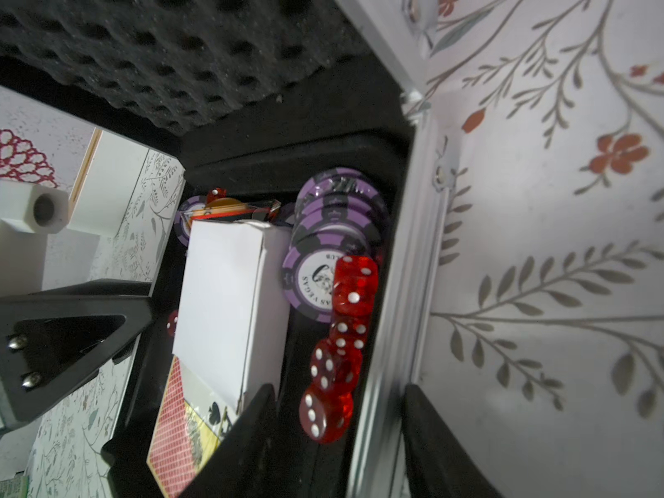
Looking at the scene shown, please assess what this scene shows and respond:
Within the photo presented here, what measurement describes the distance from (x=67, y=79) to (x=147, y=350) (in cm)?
16.3

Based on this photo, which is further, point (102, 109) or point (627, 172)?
point (102, 109)

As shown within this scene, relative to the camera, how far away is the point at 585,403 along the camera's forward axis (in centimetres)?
7.7

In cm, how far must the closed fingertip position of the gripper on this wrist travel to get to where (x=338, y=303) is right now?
3.3

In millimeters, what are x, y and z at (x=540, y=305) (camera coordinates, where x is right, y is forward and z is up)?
(67, 88, -17)

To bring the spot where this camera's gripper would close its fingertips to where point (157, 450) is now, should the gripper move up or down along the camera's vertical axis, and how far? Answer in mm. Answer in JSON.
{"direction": "down", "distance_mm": 66}

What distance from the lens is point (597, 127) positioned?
8.7 cm

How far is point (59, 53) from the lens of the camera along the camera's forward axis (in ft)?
0.408

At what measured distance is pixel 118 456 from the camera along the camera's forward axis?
193 mm

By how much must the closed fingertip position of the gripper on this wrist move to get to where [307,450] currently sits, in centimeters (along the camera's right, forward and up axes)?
(-1.4, 3.7, -3.9)

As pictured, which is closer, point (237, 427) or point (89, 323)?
point (237, 427)

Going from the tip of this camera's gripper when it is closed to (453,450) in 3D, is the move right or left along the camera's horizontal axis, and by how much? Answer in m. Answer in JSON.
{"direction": "right", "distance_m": 0.026}

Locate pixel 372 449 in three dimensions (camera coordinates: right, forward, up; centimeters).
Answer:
(1.2, 8.1, -5.4)

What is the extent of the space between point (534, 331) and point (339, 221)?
0.252 ft

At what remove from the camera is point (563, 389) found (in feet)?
0.263

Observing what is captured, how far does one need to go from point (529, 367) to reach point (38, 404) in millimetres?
236

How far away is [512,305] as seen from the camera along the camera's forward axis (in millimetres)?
93

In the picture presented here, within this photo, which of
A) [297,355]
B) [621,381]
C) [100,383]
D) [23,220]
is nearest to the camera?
[621,381]

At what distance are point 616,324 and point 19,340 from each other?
25.9 centimetres

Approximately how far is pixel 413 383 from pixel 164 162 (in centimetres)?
42.4

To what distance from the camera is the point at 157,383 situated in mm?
207

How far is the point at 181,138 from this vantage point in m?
0.204

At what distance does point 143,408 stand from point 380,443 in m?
0.201

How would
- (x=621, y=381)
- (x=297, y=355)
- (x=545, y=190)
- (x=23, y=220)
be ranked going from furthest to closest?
(x=23, y=220), (x=297, y=355), (x=545, y=190), (x=621, y=381)

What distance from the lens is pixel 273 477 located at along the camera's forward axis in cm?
13.9

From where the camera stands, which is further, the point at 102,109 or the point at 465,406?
the point at 102,109

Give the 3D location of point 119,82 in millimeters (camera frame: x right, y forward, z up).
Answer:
(-108, 143, 80)
